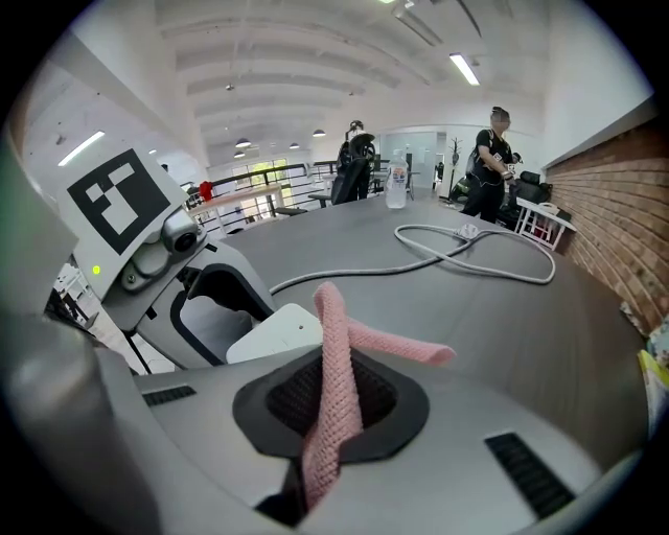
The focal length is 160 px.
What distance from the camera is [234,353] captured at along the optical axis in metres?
0.110

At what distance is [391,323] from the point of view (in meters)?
0.160

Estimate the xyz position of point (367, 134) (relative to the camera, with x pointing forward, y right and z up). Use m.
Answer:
(0.812, 0.191, 0.821)

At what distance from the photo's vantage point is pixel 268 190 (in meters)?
1.591

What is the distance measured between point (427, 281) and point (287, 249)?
268 millimetres

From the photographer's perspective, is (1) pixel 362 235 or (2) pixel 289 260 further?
(1) pixel 362 235

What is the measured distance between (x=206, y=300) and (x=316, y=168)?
359.3 centimetres

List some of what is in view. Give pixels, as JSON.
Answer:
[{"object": "pink cloth", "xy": [335, 346]}]

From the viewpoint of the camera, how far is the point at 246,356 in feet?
0.354

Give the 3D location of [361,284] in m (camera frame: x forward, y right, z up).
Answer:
(0.217, 0.034, -0.028)

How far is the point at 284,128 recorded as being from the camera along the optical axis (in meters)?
3.895

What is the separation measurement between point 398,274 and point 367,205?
43.5cm

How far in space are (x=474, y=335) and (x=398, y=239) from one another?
0.770 feet

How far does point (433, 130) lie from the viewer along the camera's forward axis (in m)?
3.304

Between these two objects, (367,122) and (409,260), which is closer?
(409,260)

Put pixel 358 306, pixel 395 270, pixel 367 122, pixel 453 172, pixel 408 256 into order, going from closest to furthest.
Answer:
1. pixel 358 306
2. pixel 395 270
3. pixel 408 256
4. pixel 453 172
5. pixel 367 122

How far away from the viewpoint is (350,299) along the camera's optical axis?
0.195 meters

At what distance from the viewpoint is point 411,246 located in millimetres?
297
